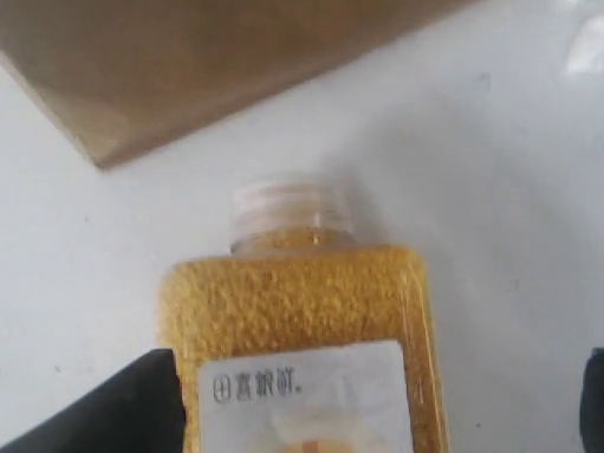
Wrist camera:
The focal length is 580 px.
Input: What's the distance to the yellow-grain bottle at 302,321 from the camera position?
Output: About 168 mm from the camera.
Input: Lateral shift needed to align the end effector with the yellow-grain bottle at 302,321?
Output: Estimate: 23 mm to the left.
